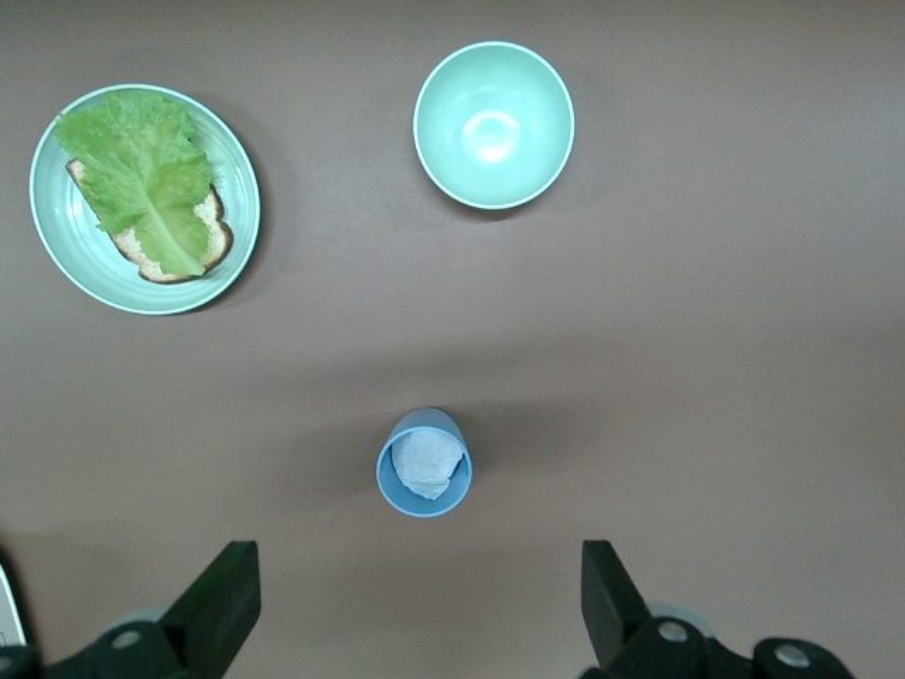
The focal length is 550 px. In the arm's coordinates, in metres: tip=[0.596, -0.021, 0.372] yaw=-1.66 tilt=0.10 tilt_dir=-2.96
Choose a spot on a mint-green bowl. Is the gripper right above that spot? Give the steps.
Mint-green bowl: at (495, 116)
Spot straight below the gripper: (436, 338)
Error right in the picture ~ 0.058 m
Error up in the picture ~ 0.203 m
Picture right, in the arm's axes = (cos(yaw), sin(yaw)) = (cos(-1.66), sin(-1.66)) = (-0.089, -0.996)
Picture up, in the arm's axes = (-sin(yaw), cos(yaw)) = (0.996, -0.089)
Move = error right * picture right + error up * picture up = 0.058 * (-0.089, -0.996) + 0.203 * (0.996, -0.089) = (0.197, -0.076) m
Goal = tip + move = (0.596, -0.021) + (0.197, -0.076) = (0.793, -0.097) m
Length of the move = sqrt(0.197**2 + (-0.076)**2) = 0.211 m
Lined up (within 0.02 m)? 0.211 >= 0.02, so no
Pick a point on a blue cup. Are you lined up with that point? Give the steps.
Blue cup: at (410, 502)
Spot straight below the gripper: (436, 338)
Error right in the picture ~ -0.025 m
Error up in the picture ~ -0.133 m
Picture right, in the arm's axes = (cos(yaw), sin(yaw)) = (cos(-1.66), sin(-1.66)) = (-0.089, -0.996)
Picture up, in the arm's axes = (-sin(yaw), cos(yaw)) = (0.996, -0.089)
Move = error right * picture right + error up * picture up = -0.025 * (-0.089, -0.996) + (-0.133) * (0.996, -0.089) = (-0.130, 0.037) m
Goal = tip + move = (0.596, -0.021) + (-0.130, 0.037) = (0.466, 0.016) m
Length of the move = sqrt((-0.130)**2 + 0.037**2) = 0.135 m
Lined up (within 0.02 m)? 0.135 >= 0.02, so no
